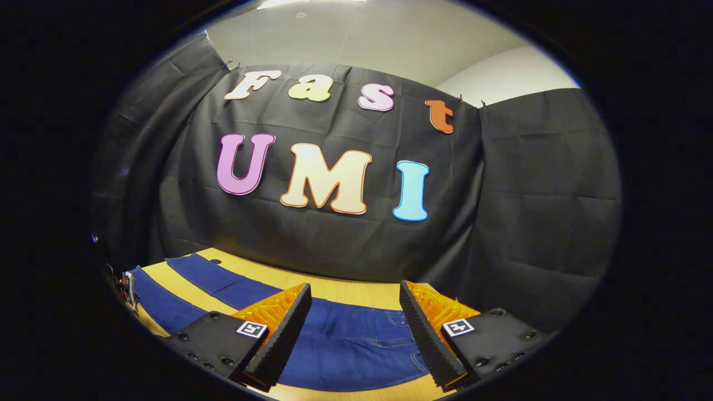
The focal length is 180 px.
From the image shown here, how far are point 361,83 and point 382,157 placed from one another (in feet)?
1.567

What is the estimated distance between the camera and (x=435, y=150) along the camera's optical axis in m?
0.766

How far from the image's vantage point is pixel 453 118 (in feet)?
2.644

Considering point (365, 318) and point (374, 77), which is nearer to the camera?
point (365, 318)

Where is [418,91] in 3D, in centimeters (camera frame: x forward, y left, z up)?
(76.4, -34.0, 72.1)

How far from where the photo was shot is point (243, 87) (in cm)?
56.3

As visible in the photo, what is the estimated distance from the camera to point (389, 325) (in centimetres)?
41.4

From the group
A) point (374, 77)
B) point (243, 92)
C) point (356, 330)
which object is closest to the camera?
point (356, 330)

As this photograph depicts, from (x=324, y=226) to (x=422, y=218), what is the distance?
0.419 m

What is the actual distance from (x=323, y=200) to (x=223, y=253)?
23.78 inches

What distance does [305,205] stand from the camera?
67.1cm

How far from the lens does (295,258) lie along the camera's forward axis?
0.677 m

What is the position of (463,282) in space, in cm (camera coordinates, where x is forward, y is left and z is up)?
(76.4, -58.3, -48.4)

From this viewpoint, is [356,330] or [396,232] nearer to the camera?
[356,330]

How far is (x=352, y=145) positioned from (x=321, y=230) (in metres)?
0.413

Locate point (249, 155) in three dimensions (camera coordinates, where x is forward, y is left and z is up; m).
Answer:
(0.628, 0.451, 0.234)

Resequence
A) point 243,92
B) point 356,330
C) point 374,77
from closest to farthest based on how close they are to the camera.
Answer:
point 356,330 → point 243,92 → point 374,77

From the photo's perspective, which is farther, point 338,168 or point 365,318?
point 338,168

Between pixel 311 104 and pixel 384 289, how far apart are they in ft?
3.159

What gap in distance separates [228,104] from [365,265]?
1.067 metres

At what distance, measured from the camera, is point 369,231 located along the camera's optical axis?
70.7 cm

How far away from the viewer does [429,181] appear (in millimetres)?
755

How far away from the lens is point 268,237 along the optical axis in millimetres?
657
